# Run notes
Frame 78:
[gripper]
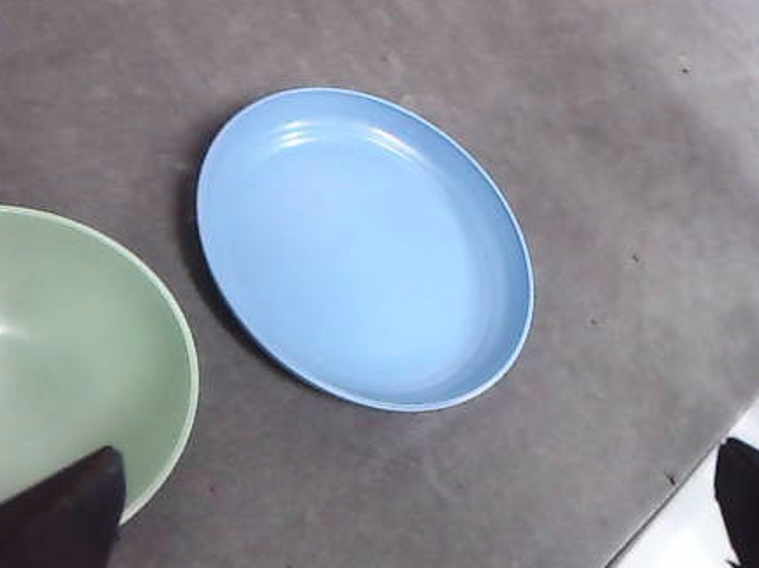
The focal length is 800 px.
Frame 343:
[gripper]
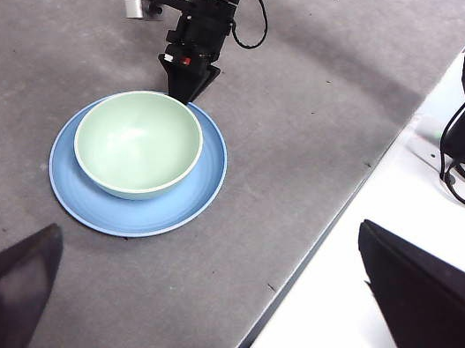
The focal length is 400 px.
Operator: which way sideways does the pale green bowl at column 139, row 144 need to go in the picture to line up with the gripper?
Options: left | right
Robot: right
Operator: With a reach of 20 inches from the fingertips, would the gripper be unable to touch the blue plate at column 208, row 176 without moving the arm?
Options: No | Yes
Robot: No
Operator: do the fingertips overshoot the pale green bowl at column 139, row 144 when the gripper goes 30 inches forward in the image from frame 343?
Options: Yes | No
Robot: Yes
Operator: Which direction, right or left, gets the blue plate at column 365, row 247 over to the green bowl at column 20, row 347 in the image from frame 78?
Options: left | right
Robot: left
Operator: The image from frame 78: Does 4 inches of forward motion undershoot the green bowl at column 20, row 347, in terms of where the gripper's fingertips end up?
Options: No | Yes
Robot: Yes
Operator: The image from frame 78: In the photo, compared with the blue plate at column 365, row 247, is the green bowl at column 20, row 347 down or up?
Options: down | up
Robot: down
